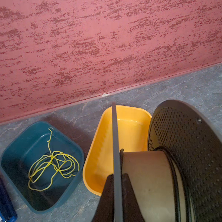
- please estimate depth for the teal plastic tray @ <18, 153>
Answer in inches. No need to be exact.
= 17
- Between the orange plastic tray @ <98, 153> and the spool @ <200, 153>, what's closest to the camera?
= spool
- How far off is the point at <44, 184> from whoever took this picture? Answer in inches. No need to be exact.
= 15
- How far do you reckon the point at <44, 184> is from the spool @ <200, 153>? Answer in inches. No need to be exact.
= 17
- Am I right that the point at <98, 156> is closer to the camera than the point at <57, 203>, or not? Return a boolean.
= False
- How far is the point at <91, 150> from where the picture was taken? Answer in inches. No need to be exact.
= 14
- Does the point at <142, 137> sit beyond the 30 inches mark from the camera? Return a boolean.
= False
